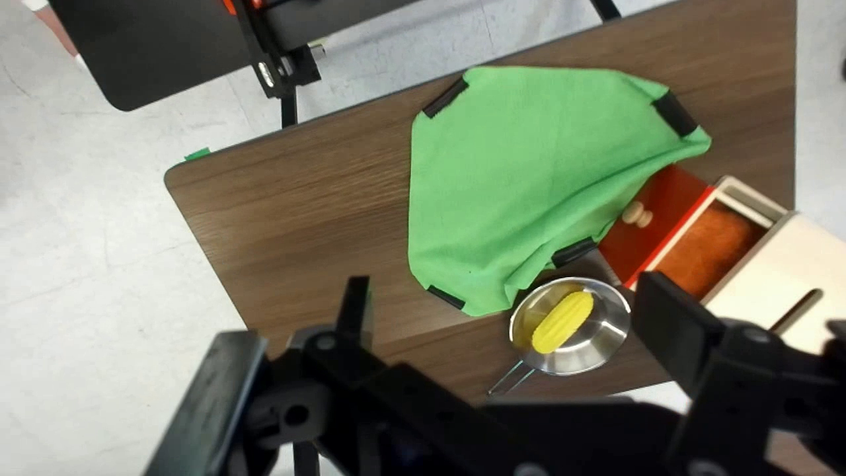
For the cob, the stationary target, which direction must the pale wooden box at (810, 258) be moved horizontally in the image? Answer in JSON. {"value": "left"}
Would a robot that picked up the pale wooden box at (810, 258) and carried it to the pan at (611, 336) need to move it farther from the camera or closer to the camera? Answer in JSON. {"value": "farther"}
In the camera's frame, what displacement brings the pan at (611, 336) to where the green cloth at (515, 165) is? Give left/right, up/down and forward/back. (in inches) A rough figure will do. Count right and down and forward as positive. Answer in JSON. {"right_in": -5, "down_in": -8, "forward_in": -3}
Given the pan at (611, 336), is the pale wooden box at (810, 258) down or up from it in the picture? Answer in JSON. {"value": "up"}
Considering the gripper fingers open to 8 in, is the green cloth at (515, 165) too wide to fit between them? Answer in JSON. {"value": true}
